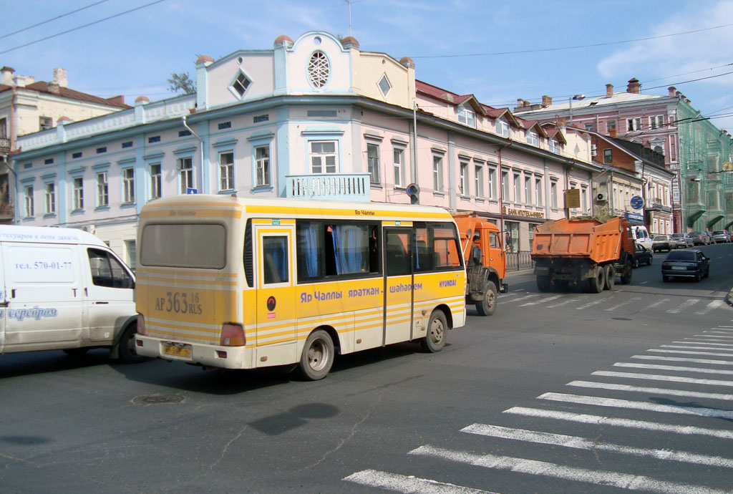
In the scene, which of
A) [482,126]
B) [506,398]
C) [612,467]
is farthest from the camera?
[482,126]

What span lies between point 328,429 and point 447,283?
19.1 feet

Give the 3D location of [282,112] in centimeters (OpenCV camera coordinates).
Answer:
(-357, -570, 2634)

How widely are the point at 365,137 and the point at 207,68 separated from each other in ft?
26.7

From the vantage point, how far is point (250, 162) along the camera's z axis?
27.7m

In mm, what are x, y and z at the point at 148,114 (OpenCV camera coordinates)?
(-11049, -6695, 31469)

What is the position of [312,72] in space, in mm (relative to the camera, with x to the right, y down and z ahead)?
(-2301, -7423, 26438)

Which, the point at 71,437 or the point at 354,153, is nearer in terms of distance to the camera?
the point at 71,437

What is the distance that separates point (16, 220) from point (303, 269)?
35.9 m

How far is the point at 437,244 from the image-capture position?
11.9 m

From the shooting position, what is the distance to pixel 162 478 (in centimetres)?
529

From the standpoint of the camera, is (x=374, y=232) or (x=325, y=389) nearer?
(x=325, y=389)

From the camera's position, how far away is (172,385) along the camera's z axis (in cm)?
908

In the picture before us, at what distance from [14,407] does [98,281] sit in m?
3.09

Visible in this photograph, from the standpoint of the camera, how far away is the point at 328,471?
5.42 m

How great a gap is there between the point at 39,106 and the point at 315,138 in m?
22.9

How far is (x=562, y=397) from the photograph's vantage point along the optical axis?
805 centimetres

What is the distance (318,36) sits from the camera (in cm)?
2634

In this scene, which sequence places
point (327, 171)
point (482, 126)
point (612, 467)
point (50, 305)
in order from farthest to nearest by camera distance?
1. point (482, 126)
2. point (327, 171)
3. point (50, 305)
4. point (612, 467)

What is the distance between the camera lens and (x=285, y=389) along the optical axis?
28.6 ft

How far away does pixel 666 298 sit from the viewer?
2411 centimetres

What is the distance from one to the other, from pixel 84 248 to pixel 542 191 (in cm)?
3862

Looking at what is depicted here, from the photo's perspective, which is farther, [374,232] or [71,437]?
[374,232]
